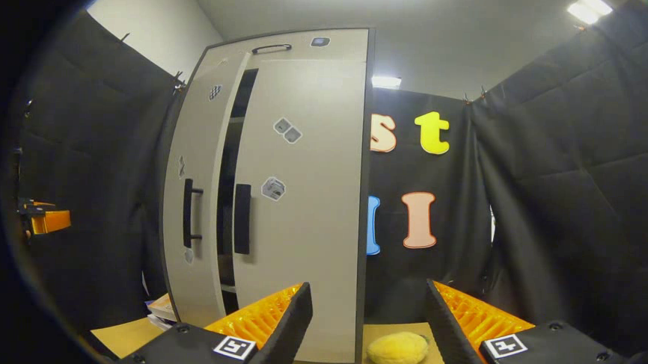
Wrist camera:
how far between the spot at (406,327) and the spot at (545,302)
A: 0.56 m B: 0.13 m C: 1.18 m D: 0.27 m
A
Next: depth of the spot at (387,95) minus depth of the spot at (391,222).
A: 0.34 m B: 0.09 m C: 0.68 m D: 0.17 m
D
Camera-to-spot at (406,327) range?
A: 1.49 m B: 0.74 m C: 0.19 m D: 0.37 m
B
How far away does the spot at (251,273) sit from the point where this was shot?
A: 0.11 m B: 0.22 m C: 0.42 m
C
